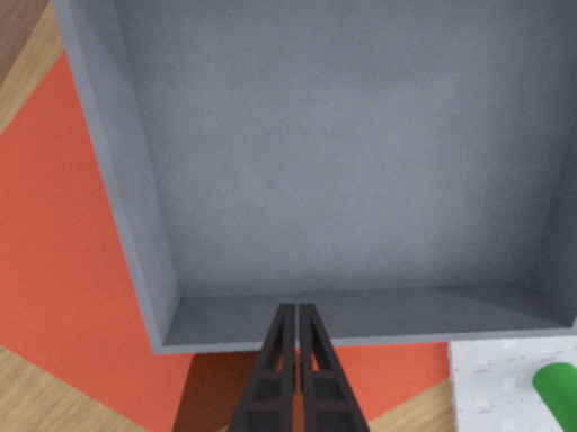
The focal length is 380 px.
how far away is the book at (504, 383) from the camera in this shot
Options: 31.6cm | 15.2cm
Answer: 31.6cm
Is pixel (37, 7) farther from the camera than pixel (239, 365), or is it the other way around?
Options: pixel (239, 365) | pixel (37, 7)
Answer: pixel (37, 7)
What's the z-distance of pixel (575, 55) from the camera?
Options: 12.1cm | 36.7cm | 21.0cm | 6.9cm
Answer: 21.0cm
